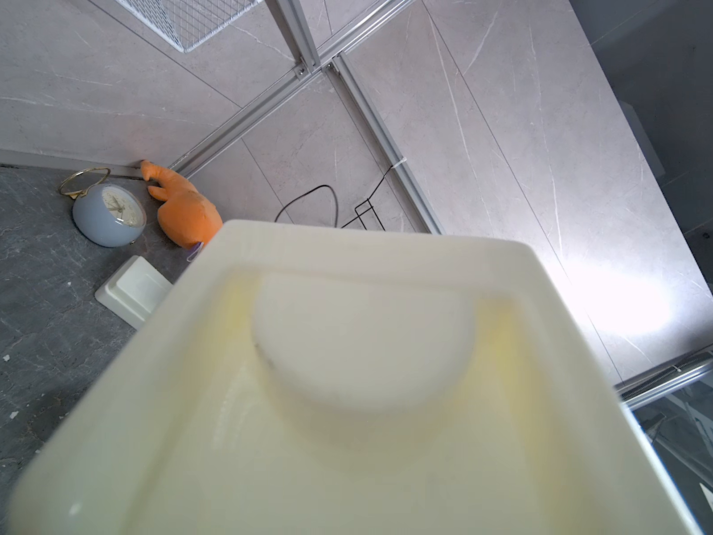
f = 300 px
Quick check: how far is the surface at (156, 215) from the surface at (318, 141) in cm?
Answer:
39.1 centimetres
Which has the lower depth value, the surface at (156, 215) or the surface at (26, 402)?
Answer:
The surface at (26, 402)
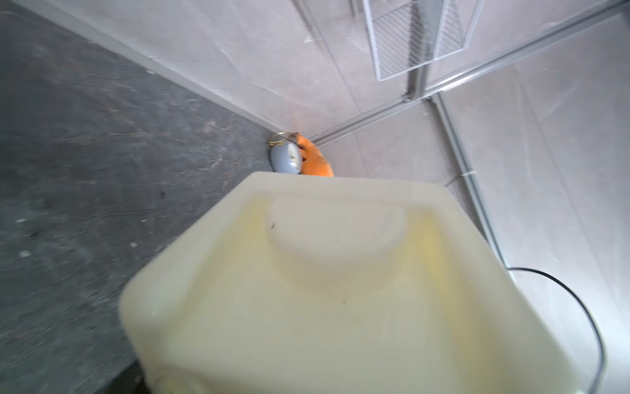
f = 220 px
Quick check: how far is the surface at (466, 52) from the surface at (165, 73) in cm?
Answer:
72.4 centimetres
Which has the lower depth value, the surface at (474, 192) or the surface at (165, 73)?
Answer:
The surface at (165, 73)
